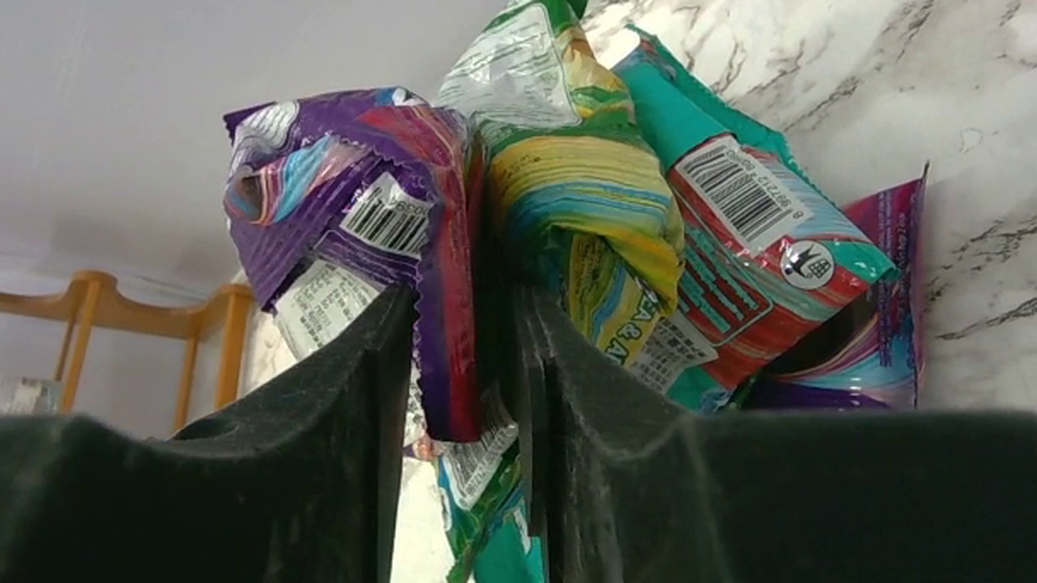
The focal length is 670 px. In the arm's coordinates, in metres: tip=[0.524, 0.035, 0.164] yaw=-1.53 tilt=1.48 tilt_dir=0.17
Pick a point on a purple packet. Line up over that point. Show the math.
Purple packet: at (330, 169)
Spot straight below the gripper: (463, 296)
Error right in the image ≈ 0.002 m
Error up in the image ≈ 0.019 m
Image right, in the arm's axes = (cos(yaw), sin(yaw)) = (cos(-1.53), sin(-1.53)) = (0.041, -0.999)
Image up, in the arm's axes = (-sin(yaw), cos(yaw)) = (0.999, 0.041)
Move = error right × image right + error up × image up = 0.002 × (0.041, -0.999) + 0.019 × (0.999, 0.041) = (0.019, -0.001) m
New position = tip + move = (0.524, 0.035) + (0.019, -0.001) = (0.543, 0.034) m
Length of the move = √(0.019² + (-0.001)²) = 0.019 m
Already lined up (within 0.02 m)? 0.019 < 0.02, so yes
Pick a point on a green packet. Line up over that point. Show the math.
Green packet: at (580, 178)
Spot straight below the gripper: (463, 296)
Error right in the image ≈ 0.026 m
Error up in the image ≈ 0.023 m
Image right, in the arm's axes = (cos(yaw), sin(yaw)) = (cos(-1.53), sin(-1.53)) = (0.041, -0.999)
Image up, in the arm's axes = (-sin(yaw), cos(yaw)) = (0.999, 0.041)
Move = error right × image right + error up × image up = 0.026 × (0.041, -0.999) + 0.023 × (0.999, 0.041) = (0.024, -0.025) m
New position = tip + move = (0.524, 0.035) + (0.024, -0.025) = (0.548, 0.010) m
Length of the move = √(0.024² + (-0.025)²) = 0.035 m
Already lined up (within 0.02 m)? 0.035 ≥ 0.02, so no
